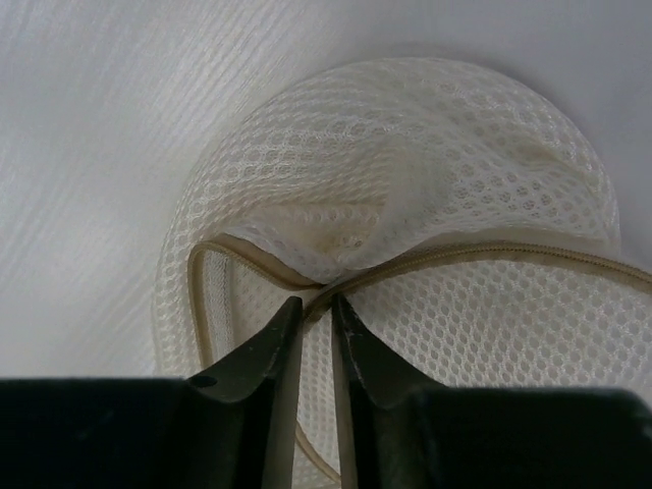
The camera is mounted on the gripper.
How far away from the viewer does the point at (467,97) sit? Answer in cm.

10.4 cm

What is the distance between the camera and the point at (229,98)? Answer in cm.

11.6 cm

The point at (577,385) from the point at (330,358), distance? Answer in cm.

9.1 cm

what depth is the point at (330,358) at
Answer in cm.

15.8 cm

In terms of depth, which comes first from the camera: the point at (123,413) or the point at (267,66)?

The point at (123,413)

